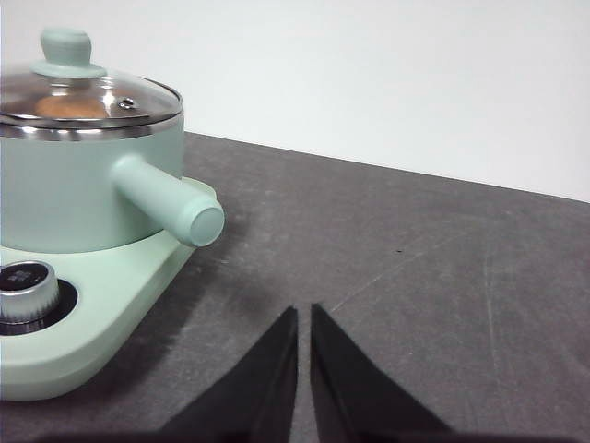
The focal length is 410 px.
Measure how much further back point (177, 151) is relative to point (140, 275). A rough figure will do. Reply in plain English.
Estimated 2 inches.
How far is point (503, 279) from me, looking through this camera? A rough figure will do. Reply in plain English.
It's 17 inches away.
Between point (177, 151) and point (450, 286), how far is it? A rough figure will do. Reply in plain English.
11 inches or so.
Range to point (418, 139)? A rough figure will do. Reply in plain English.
Around 27 inches.
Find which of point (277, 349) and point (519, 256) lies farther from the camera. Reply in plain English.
Point (519, 256) is further away.
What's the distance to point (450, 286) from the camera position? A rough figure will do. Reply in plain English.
The depth is 16 inches.
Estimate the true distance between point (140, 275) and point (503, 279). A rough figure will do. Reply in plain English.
About 14 inches.
